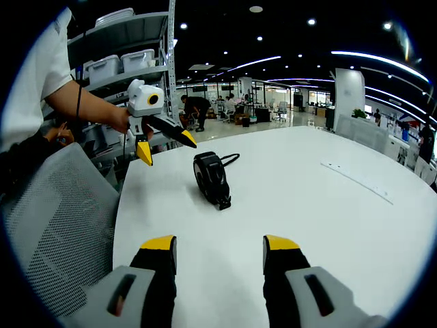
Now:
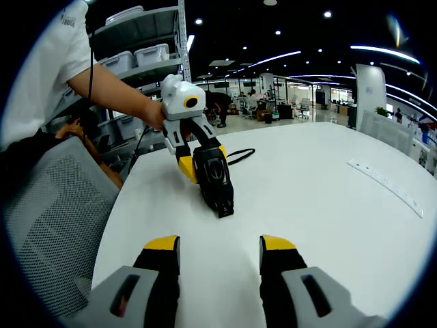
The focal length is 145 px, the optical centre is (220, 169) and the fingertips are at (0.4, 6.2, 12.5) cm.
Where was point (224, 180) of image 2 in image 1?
[222, 180]
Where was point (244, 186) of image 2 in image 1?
[233, 187]
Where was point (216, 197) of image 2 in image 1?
[216, 194]
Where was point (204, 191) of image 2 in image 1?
[206, 190]
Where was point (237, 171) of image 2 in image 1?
[228, 174]
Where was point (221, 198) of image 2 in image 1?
[220, 195]
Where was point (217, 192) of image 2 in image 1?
[216, 190]
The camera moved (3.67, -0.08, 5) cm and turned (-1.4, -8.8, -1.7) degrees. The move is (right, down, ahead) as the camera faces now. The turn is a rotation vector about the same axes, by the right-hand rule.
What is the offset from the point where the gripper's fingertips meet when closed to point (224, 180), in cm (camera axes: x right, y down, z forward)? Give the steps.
In image 1: (222, 180)
Lens distortion: small
Without the rotation = (222, 180) rotated by (1.4, 8.8, 1.7) degrees = (244, 177)
Parallax in x = 244 - 224 = 20 px
Pixels from centre = 244 - 220 = 24 px
Depth = (focal length × move right - pixels from centre × move ahead) / parallax = (145 × 3.67 - 24 × 5) / 20 = (532.15 - 120) / 20 = 412.15 / 20 = 20.6 cm
Right of the camera = (x - centre x) × depth / focal length = (224 - 220) × 20.6 / 145 = 0.6 cm
Down from the camera = (y - centre y) × depth / focal length = (180 - 169) × 20.6 / 145 = 1.6 cm
From the fingertips = (right, down, depth) - fingertips = (0.6, 1.6, 20.6) - (0.4, 6.2, 12.5) = (0.2, -4.6, 8.1) cm
If I closed now, would that point be between the fingertips? no
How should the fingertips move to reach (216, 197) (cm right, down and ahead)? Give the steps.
In image 1: (216, 194)
Lens distortion: small
Without the rotation = (216, 194) rotated by (1.4, 8.8, 1.7) degrees = (238, 191)
Parallax in x = 238 - 216 = 22 px
Pixels from centre = 238 - 220 = 18 px
Depth = (focal length × move right - pixels from centre × move ahead) / parallax = (145 × 3.67 - 18 × 5) / 22 = (532.15 - 90) / 22 = 442.15 / 22 = 20.1 cm
Right of the camera ≈ -0.6 cm
Down from the camera ≈ 4.1 cm
From the fingertips = (right, down, depth) - fingertips = (-0.6, 4.1, 20.1) - (0.4, 6.2, 12.5) = (-1.0, -2.1, 7.6) cm
If I closed now, would that point be between the fingertips? no
